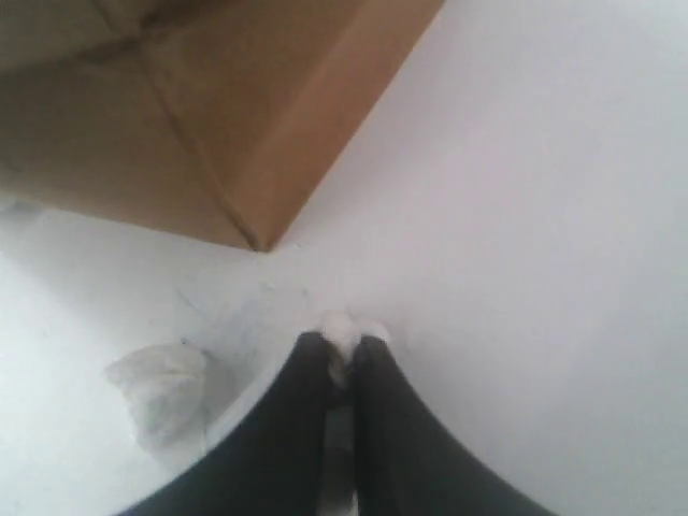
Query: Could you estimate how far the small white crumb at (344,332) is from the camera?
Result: approximately 125 millimeters
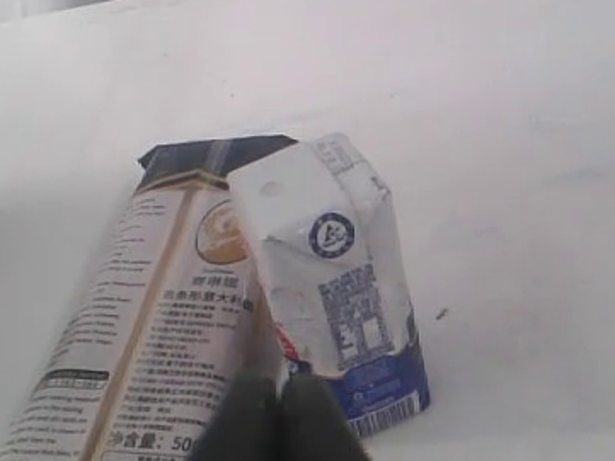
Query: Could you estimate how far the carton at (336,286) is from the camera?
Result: approximately 264 millimeters
